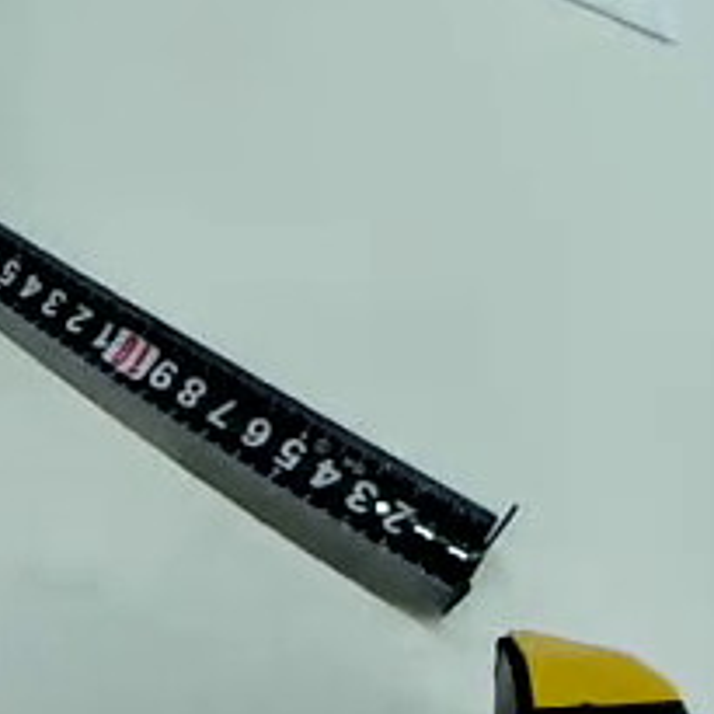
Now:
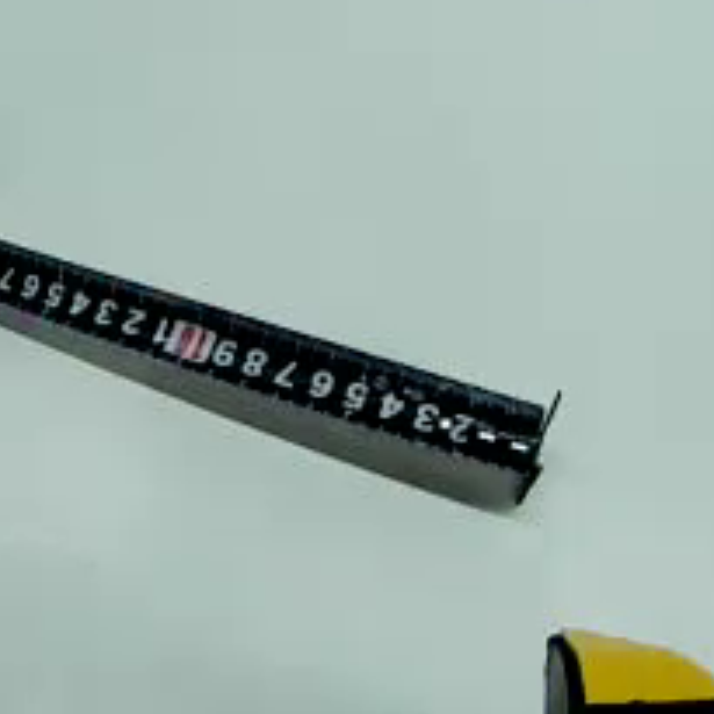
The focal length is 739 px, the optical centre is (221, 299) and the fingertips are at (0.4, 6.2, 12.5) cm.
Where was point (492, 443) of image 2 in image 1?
[428, 542]
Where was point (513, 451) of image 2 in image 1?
[450, 556]
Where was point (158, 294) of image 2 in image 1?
[109, 295]
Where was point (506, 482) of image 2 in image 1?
[432, 591]
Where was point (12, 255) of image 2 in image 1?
out of view
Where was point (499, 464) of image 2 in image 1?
[427, 570]
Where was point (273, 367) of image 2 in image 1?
[209, 402]
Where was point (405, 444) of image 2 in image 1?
[330, 521]
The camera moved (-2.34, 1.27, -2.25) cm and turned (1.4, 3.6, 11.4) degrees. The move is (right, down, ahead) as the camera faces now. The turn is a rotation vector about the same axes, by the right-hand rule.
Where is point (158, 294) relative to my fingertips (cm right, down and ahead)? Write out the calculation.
In image 1: (109, 295)
Lens distortion: small
Corrected for the turn = (109, 295) rotated by (-1.4, -3.6, -11.4) degrees = (64, 340)
Disparity in x = 64 - 158 = -94 px
Pixels from centre = 64 - 221 = -157 px
Depth = (focal length * move right - pixels from centre * move ahead) / disparity = (739 * (-2.34) - (-157) * (-2.25)) / (-94) = (-1729.26 - 353.25) / (-94) = -2082.51 / (-94) = 22.2 cm
Right of the camera = (x - centre x) * depth / focal length = (158 - 221) * 22.2 / 739 = -1.9 cm
Down from the camera = (y - centre y) * depth / focal length = (294 - 299) * 22.2 / 739 = -0.2 cm
From the fingertips = (right, down, depth) - fingertips = (-1.9, -0.2, 22.2) - (0.4, 6.2, 12.5) = (-2.3, -6.4, 9.7) cm
If I closed now, would that point be between the fingertips? no
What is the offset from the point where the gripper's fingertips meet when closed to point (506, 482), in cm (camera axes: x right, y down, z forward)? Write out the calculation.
In image 1: (432, 591)
Lens distortion: significant, but it mostly cancels in the depth
Corrected for the turn = (432, 591) rotated by (-1.4, -3.6, -11.4) degrees = (439, 564)
Disparity in y = 564 - 482 = 82 px
Pixels from centre = 564 - 299 = 265 px
Depth = (focal length * move down - pixels from centre * move ahead) / disparity = (739 * 1.27 - 265 * (-2.25)) / 82 = (938.53 - (-596.25)) / 82 = 1534.78 / 82 = 18.7 cm
Right of the camera: about 7.8 cm
Down from the camera: about 5.0 cm
From the fingertips = (right, down, depth) - fingertips = (7.8, 5.0, 18.7) - (0.4, 6.2, 12.5) = (7.4, -1.2, 6.2) cm
If I closed now, would that point be between the fingertips? no
